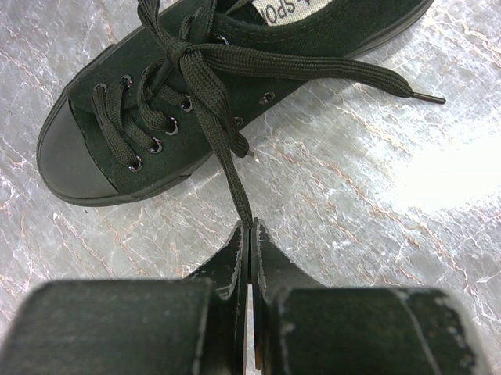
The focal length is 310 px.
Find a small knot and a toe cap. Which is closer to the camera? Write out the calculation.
Small knot: pixel (178, 48), depth ≈ 11.5 cm
Toe cap: pixel (68, 169), depth ≈ 17.7 cm
Compare the depths: 11.5 < 17.7
Answer: small knot
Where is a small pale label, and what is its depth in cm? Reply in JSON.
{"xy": [277, 12], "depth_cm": 15.8}
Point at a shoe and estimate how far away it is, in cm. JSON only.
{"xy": [139, 119], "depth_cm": 16.0}
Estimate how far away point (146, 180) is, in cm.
17.6
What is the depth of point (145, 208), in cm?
22.4
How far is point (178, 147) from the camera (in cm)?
16.2
